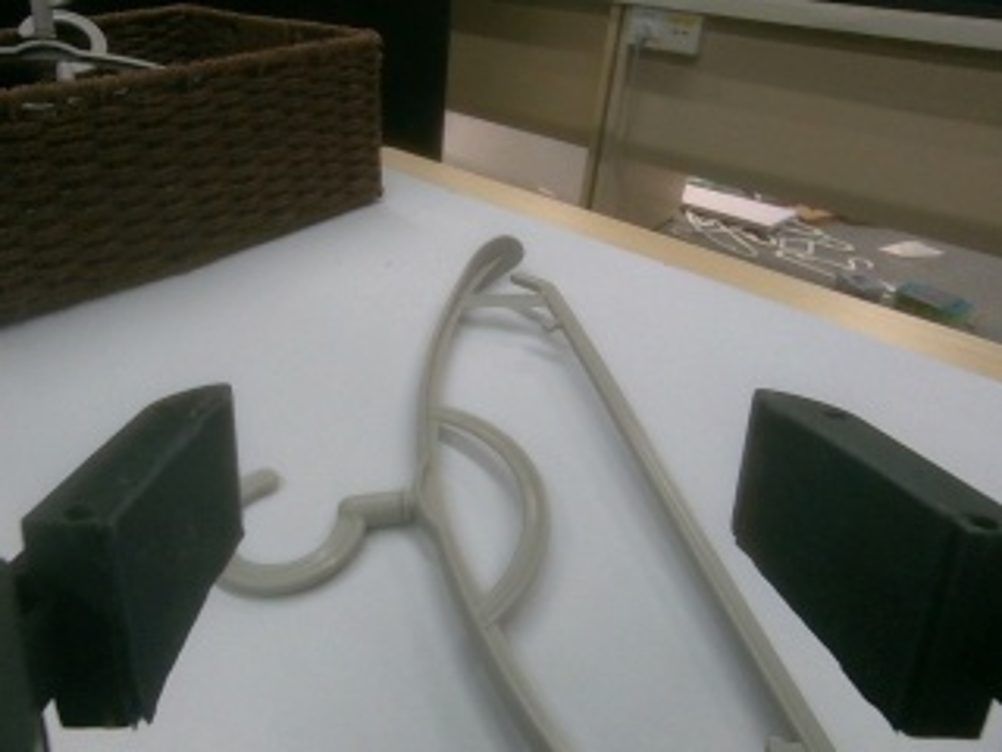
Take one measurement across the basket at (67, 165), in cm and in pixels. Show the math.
True size ~ 11.6 cm
Opposite edges: (43, 82), (106, 293)
Size in pixels = sqrt((106 - 43)**2 + (293 - 82)**2) = 220 px
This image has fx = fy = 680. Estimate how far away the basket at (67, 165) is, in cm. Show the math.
Distance = focal length * true size / size in pixels = 680 * 11.6 / 220 = 35.9 cm
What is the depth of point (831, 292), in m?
0.48
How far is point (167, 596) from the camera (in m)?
0.07
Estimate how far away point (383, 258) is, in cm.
46.4
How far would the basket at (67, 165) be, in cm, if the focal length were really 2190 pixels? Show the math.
Distance = focal length * true size / size in pixels = 2190 * 11.6 / 220 = 115.5 cm
